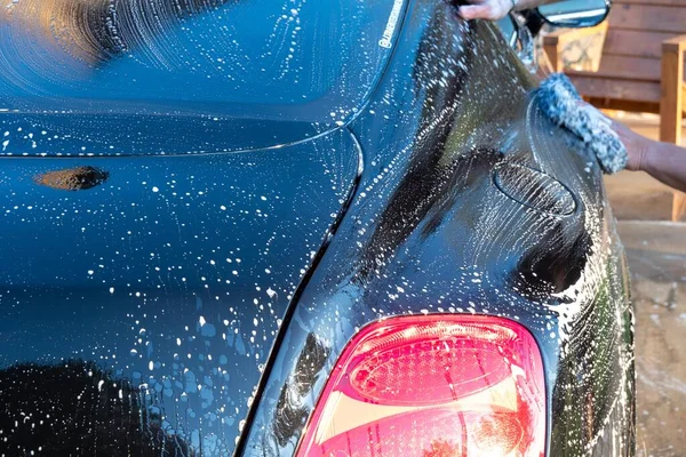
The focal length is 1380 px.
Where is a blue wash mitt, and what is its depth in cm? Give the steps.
Pixel: (582, 121)
Endpoints: (543, 81), (624, 166)
Size in pixels = sqrt((624 - 543)^2 + (166 - 81)^2) = 117 px
Real size: about 22.0 cm
Depth = focal length * real size / size in pixels = 1380 * 22.0 / 117 = 259.5 cm
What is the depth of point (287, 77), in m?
2.19
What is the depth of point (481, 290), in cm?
183.8
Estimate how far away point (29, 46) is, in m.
2.25
